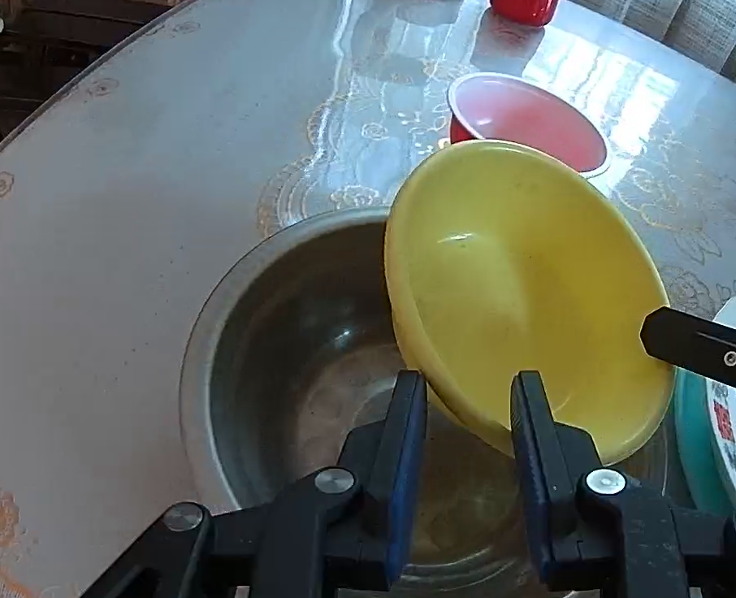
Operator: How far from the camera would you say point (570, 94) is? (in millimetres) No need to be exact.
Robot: 454 mm
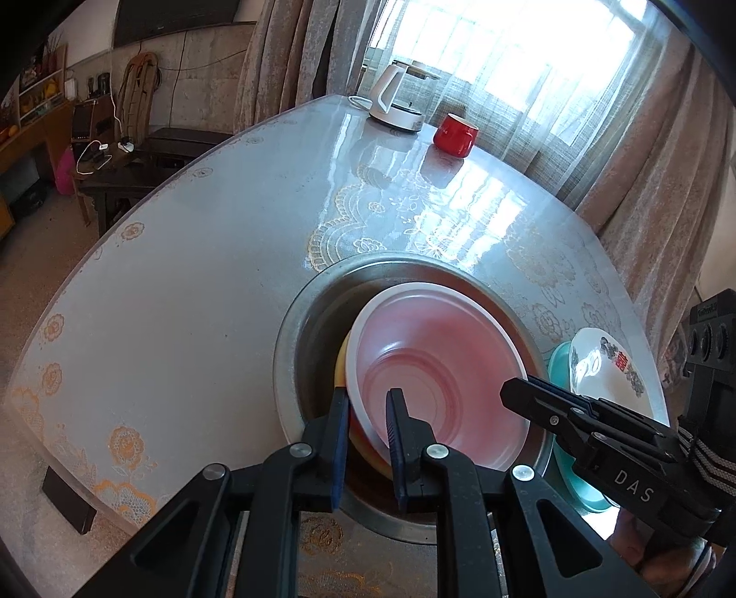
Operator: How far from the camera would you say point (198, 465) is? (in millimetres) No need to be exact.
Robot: 125 mm
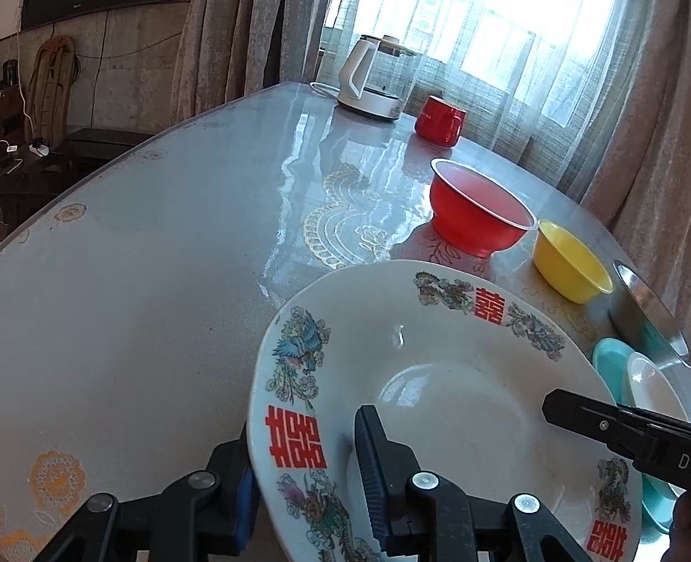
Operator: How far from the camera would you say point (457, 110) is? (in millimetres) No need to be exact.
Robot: 573 mm
